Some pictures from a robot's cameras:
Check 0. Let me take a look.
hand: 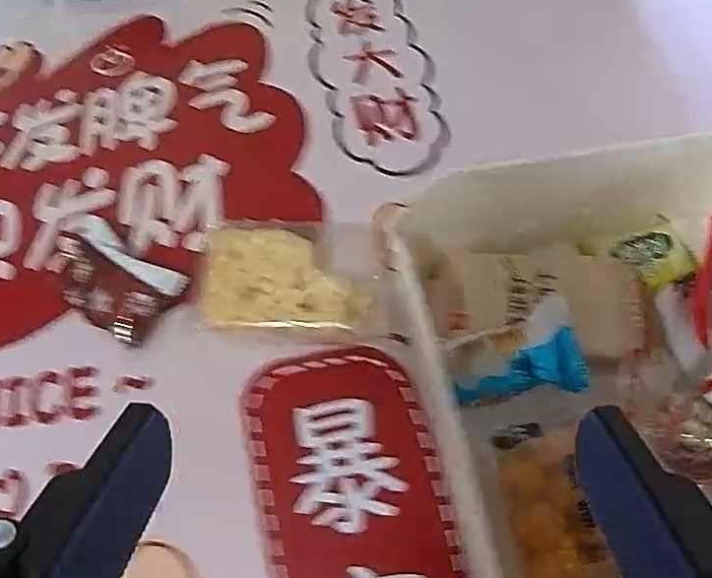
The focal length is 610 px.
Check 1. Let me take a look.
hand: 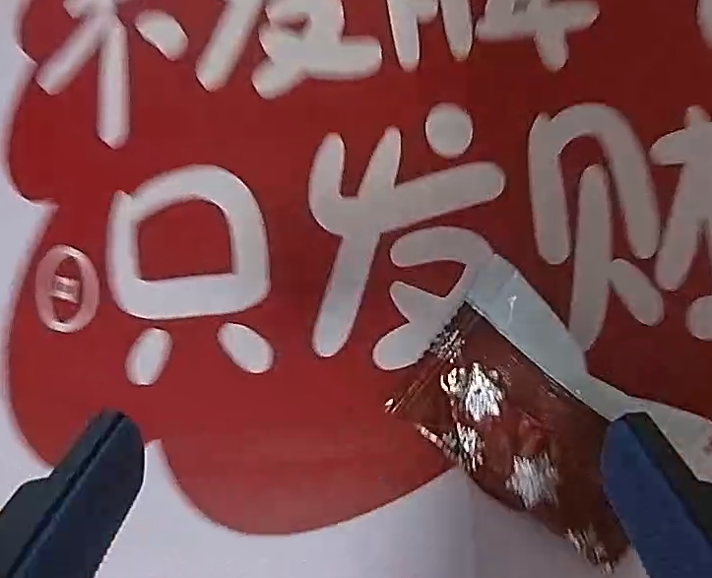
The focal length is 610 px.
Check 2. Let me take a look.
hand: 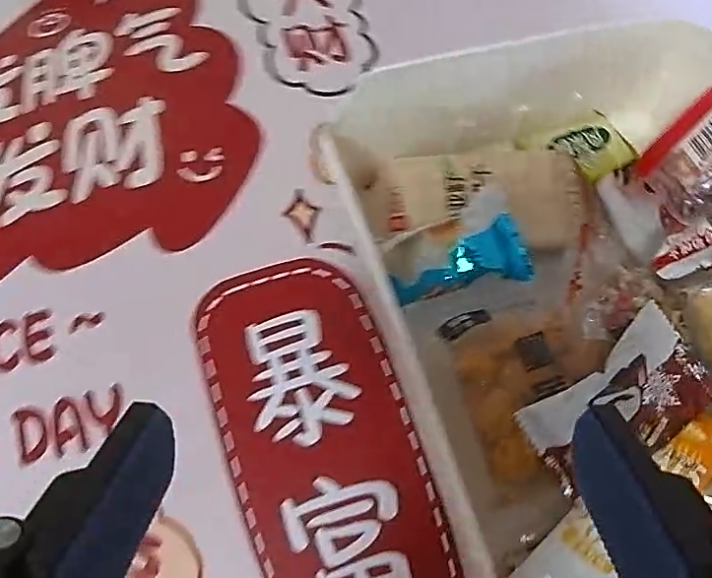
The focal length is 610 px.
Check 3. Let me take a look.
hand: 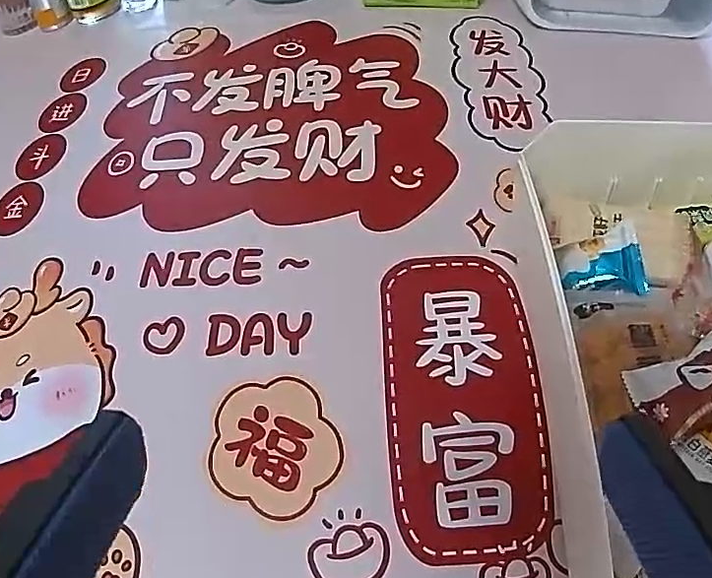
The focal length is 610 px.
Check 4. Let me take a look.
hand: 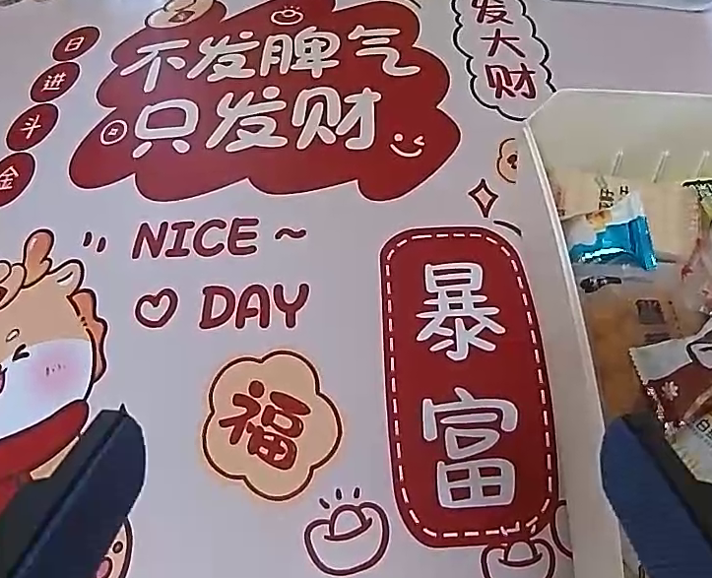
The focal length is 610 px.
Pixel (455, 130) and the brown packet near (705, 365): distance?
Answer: 26.9 cm
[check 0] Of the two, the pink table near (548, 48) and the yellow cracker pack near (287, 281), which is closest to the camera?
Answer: the yellow cracker pack
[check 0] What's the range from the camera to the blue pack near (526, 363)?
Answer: 28.1 cm
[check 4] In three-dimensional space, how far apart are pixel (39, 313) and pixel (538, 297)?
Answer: 33.7 cm
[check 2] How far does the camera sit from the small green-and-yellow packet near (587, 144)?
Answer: 33.5 cm
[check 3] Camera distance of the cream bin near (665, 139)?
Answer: 37.4 cm
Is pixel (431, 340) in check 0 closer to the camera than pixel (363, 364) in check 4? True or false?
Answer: true
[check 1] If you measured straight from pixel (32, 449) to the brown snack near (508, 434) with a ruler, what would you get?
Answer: 16.1 cm
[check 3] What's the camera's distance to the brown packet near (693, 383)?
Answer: 28.3 cm
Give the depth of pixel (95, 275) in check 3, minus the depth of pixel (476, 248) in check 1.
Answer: 26.0 cm
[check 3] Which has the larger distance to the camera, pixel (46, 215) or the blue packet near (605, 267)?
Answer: pixel (46, 215)
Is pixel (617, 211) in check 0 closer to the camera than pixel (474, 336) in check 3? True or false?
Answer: true
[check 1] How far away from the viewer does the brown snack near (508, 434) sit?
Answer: 16.0 cm
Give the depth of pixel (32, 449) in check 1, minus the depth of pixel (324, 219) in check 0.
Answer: -17.9 cm
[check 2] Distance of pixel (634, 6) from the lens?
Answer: 41.7 cm
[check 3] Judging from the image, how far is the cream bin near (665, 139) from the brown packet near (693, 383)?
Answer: 18.3 cm
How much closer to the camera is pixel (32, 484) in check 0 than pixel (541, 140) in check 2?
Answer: 4.6 cm
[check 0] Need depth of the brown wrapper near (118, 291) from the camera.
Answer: 34.7 cm
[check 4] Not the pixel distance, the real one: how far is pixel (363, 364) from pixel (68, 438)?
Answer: 19.0 cm
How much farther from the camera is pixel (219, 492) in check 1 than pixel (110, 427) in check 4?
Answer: 7.5 cm
